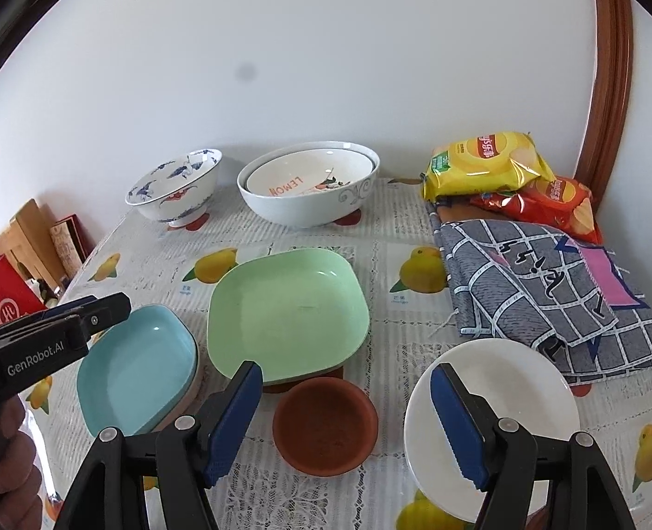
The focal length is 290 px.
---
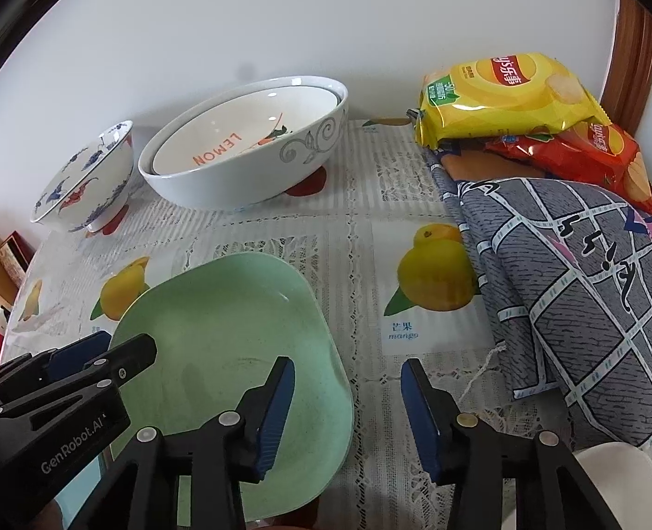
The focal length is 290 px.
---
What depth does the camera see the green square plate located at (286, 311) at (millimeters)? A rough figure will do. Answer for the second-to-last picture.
277
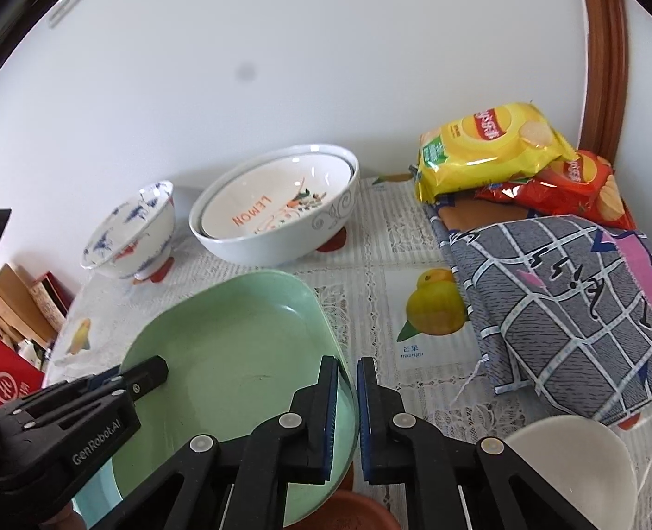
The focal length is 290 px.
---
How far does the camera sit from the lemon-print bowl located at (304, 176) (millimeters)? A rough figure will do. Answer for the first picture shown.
451
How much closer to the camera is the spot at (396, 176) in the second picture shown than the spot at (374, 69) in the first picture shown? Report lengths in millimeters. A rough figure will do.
136
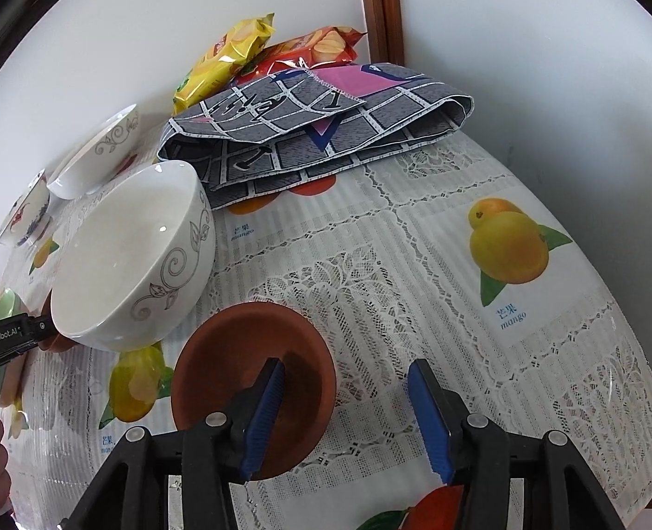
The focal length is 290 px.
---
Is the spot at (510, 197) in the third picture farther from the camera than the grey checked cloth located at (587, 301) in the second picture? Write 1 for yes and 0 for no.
1
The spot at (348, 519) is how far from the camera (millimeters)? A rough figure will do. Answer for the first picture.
136
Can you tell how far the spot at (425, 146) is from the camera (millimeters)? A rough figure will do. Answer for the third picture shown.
296
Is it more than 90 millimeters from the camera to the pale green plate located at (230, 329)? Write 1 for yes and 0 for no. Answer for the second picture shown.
1
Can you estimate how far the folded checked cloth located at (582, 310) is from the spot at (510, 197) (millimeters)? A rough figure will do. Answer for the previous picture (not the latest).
165
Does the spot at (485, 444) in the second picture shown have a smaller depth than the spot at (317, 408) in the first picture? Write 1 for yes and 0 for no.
1
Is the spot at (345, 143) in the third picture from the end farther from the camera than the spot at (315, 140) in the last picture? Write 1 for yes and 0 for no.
1
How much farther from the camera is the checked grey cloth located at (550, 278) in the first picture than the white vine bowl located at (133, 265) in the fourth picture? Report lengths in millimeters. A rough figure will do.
58
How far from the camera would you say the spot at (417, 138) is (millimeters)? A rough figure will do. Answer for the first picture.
437
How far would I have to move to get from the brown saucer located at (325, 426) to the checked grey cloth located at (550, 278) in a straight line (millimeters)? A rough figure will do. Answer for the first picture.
259
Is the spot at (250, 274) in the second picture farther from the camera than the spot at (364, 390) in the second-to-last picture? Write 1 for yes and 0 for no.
1
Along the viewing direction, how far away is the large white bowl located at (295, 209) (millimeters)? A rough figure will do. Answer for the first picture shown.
321
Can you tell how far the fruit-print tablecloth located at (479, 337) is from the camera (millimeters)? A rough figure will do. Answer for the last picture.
118
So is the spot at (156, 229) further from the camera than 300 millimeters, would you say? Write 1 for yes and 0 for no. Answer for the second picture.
0
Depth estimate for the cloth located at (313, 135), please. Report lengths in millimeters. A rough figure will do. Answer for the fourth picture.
208
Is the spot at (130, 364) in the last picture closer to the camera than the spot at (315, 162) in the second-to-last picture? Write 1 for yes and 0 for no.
1
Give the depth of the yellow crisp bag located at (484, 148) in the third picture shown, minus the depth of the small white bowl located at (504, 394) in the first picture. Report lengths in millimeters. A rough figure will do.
89
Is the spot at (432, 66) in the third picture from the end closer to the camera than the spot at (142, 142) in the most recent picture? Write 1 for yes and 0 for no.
1
